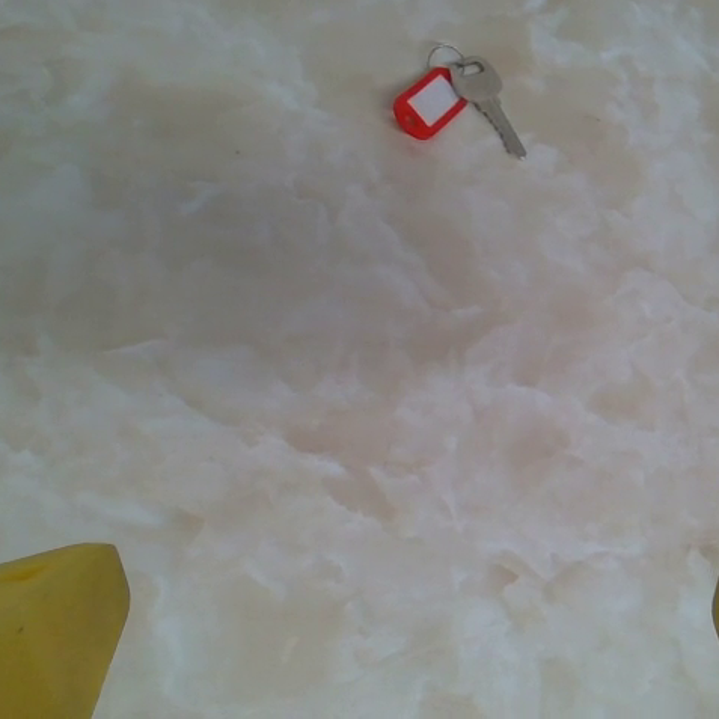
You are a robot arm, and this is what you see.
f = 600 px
**Question:** quick one: gripper goes right, does it move toward the silver key at (478, 85)?
Options: No | Yes
**Answer:** Yes

**Question:** Which 3D move takes the silver key at (478, 85) to the red-tagged key at (428, 104), stated as camera left/right, up/down and forward/back distances?
Options: left 0.023 meters, down 0.015 meters, back 0.013 meters | right 0.023 meters, down 0.015 meters, back 0.013 meters
**Answer:** left 0.023 meters, down 0.015 meters, back 0.013 meters

